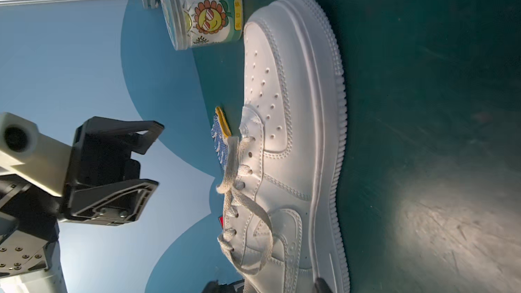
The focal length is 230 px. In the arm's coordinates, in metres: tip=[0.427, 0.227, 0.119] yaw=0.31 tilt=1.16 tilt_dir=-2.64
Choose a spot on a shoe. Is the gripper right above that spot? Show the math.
Shoe: pixel (281, 241)
Spot straight below the gripper: (432, 204)
Error right in the picture ≈ -0.052 m
Error up in the picture ≈ -0.062 m
Picture right, in the arm's axes = (cos(yaw), sin(yaw)) = (cos(0.31), sin(0.31)) = (0.952, 0.305)
Picture up, in the arm's axes = (-sin(yaw), cos(yaw)) = (-0.305, 0.952)
Move = error right * picture right + error up * picture up = -0.052 * (0.952, 0.305) + (-0.062) * (-0.305, 0.952) = (-0.031, -0.075) m
New position = tip + move = (0.427, 0.227) + (-0.031, -0.075) = (0.396, 0.152) m
Length of the move = sqrt((-0.031)^2 + (-0.075)^2) = 0.081 m
Lined up (within 0.02 m)? 0.081 >= 0.02, so no
